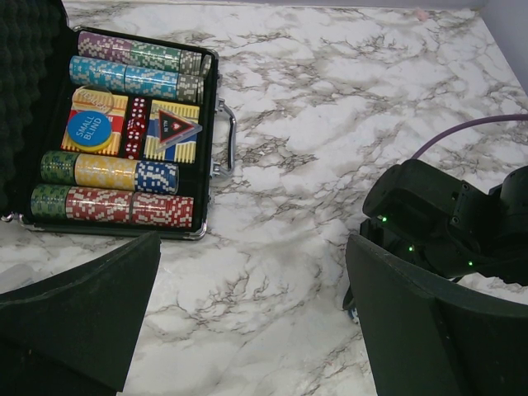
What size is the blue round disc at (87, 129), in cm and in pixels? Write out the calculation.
Physical size ≈ 5.0 cm
Edge pixels: (67, 129), (110, 129)
Size in the image = 110 - 67 = 43 px
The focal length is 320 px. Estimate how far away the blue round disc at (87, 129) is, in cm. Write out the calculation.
Depth = focal length × physical size / size in the image = 320 × 5.0 / 43 = 37.2 cm
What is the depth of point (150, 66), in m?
0.459
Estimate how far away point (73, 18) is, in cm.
49.9
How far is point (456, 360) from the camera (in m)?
0.064
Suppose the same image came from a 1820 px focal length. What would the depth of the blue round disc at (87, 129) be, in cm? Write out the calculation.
Depth = focal length × physical size / size in the image = 1820 × 5.0 / 43 = 211.6 cm
